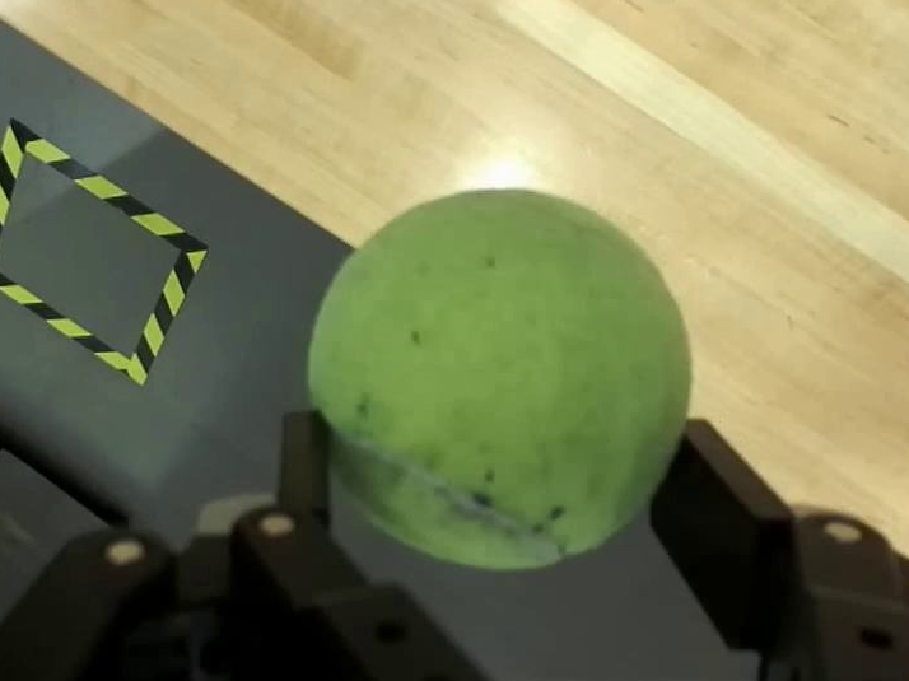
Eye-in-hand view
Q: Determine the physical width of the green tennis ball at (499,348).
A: 58 mm
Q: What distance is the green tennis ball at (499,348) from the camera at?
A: 138 mm
